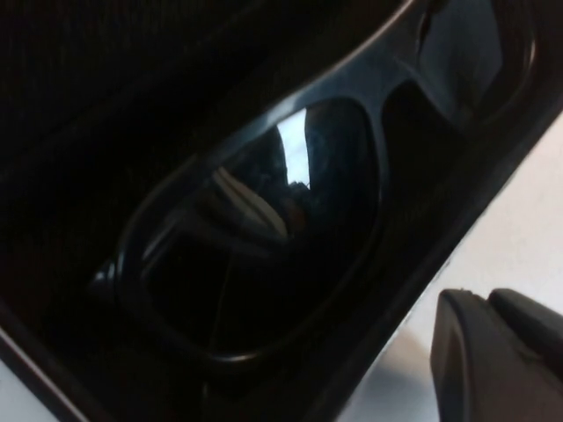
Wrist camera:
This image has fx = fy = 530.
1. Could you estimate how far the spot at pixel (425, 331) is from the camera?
Estimated at 12.9 cm.
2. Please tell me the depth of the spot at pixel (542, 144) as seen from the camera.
It's about 15.9 cm away.
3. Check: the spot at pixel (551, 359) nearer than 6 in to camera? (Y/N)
Y.
